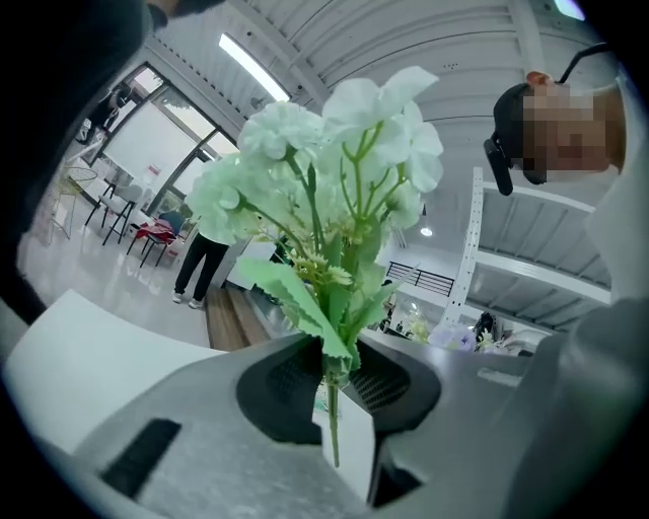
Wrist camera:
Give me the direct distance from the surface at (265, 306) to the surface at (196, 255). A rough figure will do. 5 ft
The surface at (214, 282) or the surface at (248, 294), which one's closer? the surface at (214, 282)
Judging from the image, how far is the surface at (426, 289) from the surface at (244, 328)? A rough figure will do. 20 ft
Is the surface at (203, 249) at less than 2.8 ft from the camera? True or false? false
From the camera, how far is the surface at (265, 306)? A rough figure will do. 9 ft
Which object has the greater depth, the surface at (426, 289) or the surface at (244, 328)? the surface at (426, 289)
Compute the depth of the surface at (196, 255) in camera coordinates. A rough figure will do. 5 ft
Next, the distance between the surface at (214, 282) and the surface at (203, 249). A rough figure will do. 4 ft
